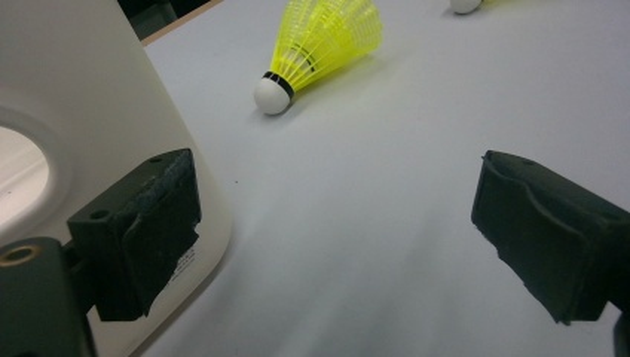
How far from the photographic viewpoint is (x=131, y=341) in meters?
0.130

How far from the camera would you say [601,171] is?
0.502ft

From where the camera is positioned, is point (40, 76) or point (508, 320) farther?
point (508, 320)

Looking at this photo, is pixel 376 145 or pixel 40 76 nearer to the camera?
pixel 40 76

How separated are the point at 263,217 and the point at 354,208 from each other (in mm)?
49

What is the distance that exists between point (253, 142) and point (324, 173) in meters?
0.064

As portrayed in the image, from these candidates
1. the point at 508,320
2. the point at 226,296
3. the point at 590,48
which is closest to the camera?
the point at 508,320

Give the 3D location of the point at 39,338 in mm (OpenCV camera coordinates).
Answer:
(-38, 22, 45)

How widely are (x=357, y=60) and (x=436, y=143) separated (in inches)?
4.91

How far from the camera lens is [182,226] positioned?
3.31 inches

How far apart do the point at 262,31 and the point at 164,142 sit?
28.9cm

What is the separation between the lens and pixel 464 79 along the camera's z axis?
227 mm

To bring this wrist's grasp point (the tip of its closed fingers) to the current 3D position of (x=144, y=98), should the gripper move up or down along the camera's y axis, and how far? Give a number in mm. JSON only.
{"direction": "up", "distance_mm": 34}

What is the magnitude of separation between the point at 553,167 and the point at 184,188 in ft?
0.564

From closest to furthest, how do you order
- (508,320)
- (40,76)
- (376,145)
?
(40,76) → (508,320) → (376,145)

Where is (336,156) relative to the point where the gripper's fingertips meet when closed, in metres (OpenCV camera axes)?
(0.003, -0.019, 0.085)

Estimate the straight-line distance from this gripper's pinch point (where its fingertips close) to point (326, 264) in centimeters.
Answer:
4.9

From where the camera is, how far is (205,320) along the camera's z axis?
0.460 feet

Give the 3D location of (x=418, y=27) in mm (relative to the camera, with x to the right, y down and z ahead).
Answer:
(97, -140, 297)

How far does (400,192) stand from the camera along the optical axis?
0.169m

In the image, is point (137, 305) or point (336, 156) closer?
point (137, 305)

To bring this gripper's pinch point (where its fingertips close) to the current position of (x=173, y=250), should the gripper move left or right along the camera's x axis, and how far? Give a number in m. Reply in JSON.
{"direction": "left", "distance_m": 0.046}

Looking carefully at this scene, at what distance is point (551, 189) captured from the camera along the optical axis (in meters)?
0.068

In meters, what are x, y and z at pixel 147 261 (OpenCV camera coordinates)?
(-0.037, 0.018, 0.071)

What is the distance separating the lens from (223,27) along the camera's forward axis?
40.3cm

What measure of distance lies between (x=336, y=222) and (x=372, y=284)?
0.037m

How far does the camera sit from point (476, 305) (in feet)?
0.403
